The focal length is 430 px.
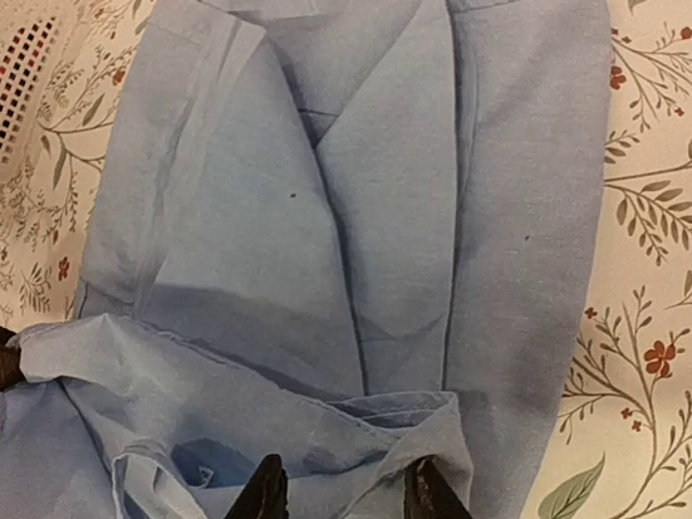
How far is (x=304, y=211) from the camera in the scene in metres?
0.160

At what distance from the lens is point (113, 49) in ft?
0.947

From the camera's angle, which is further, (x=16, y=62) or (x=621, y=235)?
(x=16, y=62)

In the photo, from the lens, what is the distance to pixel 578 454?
5.07 inches

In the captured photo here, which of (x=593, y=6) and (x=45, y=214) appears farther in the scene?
(x=45, y=214)

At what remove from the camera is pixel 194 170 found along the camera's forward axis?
0.206 m

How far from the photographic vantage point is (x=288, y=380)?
0.519ft

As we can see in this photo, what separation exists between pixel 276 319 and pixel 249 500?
9.3 cm

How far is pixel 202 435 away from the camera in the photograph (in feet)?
0.525

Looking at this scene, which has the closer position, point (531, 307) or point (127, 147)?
point (531, 307)

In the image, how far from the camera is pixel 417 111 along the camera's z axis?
6.08 inches

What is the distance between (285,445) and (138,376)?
0.075 m

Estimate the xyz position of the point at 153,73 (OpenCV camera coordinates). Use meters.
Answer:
(-0.117, -0.113, 0.226)

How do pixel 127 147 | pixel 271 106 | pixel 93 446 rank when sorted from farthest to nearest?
pixel 127 147
pixel 93 446
pixel 271 106

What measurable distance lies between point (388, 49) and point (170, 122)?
0.422 feet

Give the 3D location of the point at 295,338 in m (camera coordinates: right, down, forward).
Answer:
(-0.019, 0.030, 0.159)

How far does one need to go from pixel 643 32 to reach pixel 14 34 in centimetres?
45.6

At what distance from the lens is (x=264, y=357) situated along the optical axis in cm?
16.3

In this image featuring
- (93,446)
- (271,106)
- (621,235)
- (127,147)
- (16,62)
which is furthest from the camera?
(16,62)

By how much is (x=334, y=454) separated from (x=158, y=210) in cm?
15.2

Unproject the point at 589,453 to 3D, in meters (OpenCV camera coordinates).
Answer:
(0.088, 0.070, 0.127)

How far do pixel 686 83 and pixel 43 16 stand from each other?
0.484m

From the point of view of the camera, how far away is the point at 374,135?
16.2cm
